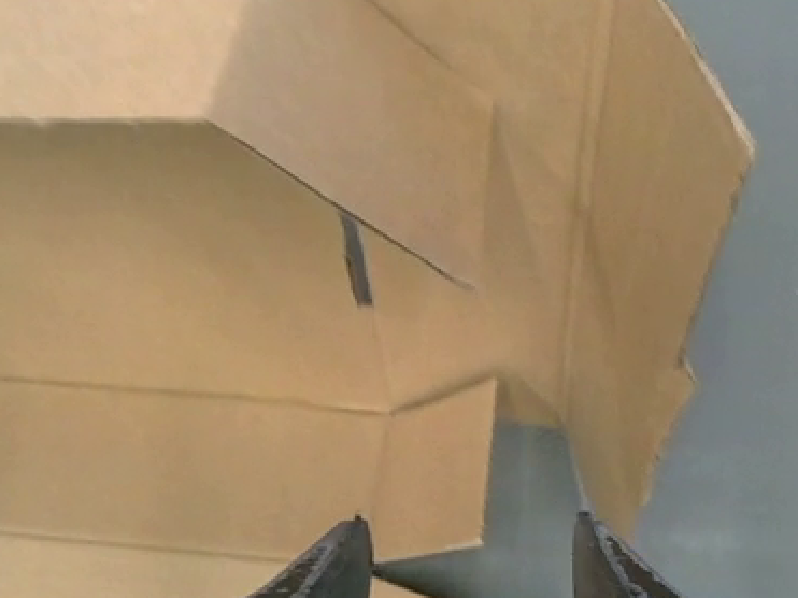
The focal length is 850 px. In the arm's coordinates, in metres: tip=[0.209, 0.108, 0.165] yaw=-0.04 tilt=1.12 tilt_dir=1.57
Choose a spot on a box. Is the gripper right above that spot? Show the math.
Box: pixel (207, 216)
Spot straight below the gripper: (507, 586)
Error right in the image ≈ -0.081 m
Error up in the image ≈ 0.097 m
Image right, in the arm's axes = (cos(yaw), sin(yaw)) = (cos(-0.04), sin(-0.04)) = (0.999, -0.040)
Image up, in the arm's axes = (-sin(yaw), cos(yaw)) = (0.040, 0.999)
Move = error right × image right + error up × image up = -0.081 × (0.999, -0.040) + 0.097 × (0.040, 0.999) = (-0.077, 0.100) m
New position = tip + move = (0.209, 0.108) + (-0.077, 0.100) = (0.132, 0.208) m
Length of the move = √((-0.077)² + 0.100²) = 0.126 m
Lined up (within 0.02 m)? 0.126 ≥ 0.02, so no
